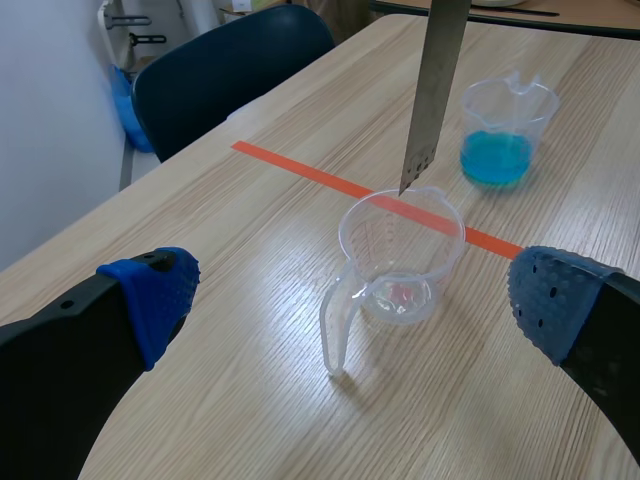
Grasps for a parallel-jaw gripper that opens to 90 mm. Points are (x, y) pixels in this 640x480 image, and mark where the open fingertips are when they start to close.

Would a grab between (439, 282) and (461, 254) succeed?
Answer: No

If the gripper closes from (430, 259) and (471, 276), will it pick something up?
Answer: Yes

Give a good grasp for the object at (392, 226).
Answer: [[421, 276], [432, 304]]

